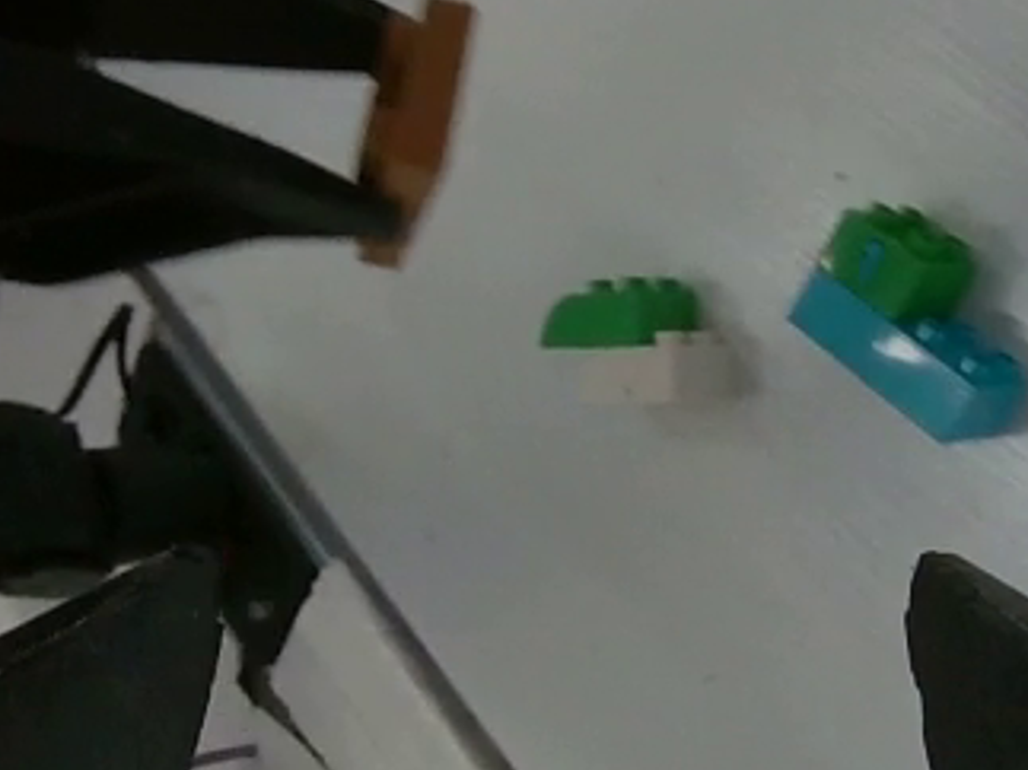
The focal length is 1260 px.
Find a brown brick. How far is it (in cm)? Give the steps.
Position in the image: (415, 125)
Edges: (366, 121), (450, 138)
Size in pixels = √((450 − 366)² + (138 − 121)²) = 86 px
Actual size ≈ 1.5 cm
Depth = focal length × actual size / size in pixels = 1260 × 1.5 / 86 = 22.0 cm
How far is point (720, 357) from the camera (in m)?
0.425
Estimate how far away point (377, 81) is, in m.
0.215
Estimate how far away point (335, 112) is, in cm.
58.2
